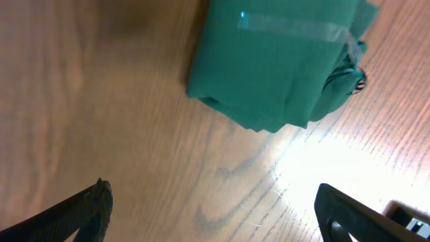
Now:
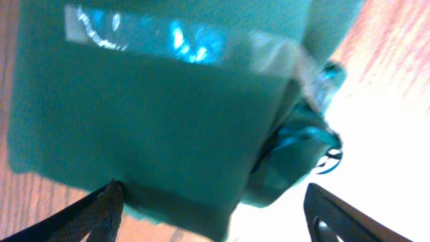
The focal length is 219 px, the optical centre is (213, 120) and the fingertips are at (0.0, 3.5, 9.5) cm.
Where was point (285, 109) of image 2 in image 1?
[339, 58]
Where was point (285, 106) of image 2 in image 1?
[339, 57]
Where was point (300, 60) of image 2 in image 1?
[349, 37]
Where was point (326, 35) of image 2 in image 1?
[360, 27]
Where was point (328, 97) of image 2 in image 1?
[358, 57]
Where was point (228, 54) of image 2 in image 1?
[317, 34]
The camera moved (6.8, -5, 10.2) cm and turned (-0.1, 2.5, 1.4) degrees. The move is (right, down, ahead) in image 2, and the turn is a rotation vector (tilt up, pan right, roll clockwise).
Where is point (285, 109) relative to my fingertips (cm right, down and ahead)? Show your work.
Same point in image 1: (339, 58)
Lens distortion: small
With the camera's turn undone = (339, 58) rotated by (0.1, -2.5, -1.4) degrees = (325, 56)
Shift in y = 56 − 109 = -53 px
Pixels from centre = 56 − 120 = -64 px
Depth = (focal length × move down − pixels from centre × move ahead) ÷ shift = (219 × (-5) − (-64) × 10.2) ÷ (-53) = (-1095 − (-652.8)) ÷ (-53) = -442.2 ÷ (-53) = 8.3 cm
Right of the camera = (x − centre x) × depth ÷ focal length = (285 − 213) × 8.3 ÷ 219 = 2.7 cm
Down from the camera = (y − centre y) × depth ÷ focal length = (109 − 120) × 8.3 ÷ 219 = -0.4 cm
Offset = (right, down, depth) − fingertips = (2.7, -0.4, 8.3) − (0.0, 3.5, 9.5) = (2.7, -3.9, -1.2) cm
Between the fingers? no
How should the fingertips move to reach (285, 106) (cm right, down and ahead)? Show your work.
Same point in image 1: (339, 57)
Lens distortion: small
With the camera's turn undone = (339, 57) rotated by (0.1, -2.5, -1.4) degrees = (325, 55)
Shift in y = 55 − 106 = -51 px
Pixels from centre = 55 − 120 = -65 px
Depth = (focal length × move down − pixels from centre × move ahead) ÷ shift = (219 × (-5) − (-65) × 10.2) ÷ (-51) = (-1095 − (-663)) ÷ (-51) = -432 ÷ (-51) = 8.5 cm
Right of the camera = (x − centre x) × depth ÷ focal length = (285 − 213) × 8.5 ÷ 219 = 2.8 cm
Down from the camera = (y − centre y) × depth ÷ focal length = (106 − 120) × 8.5 ÷ 219 = -0.5 cm
Offset = (right, down, depth) − fingertips = (2.8, -0.5, 8.5) − (0.0, 3.5, 9.5) = (2.8, -4.0, -1.0) cm
Between the fingers? no
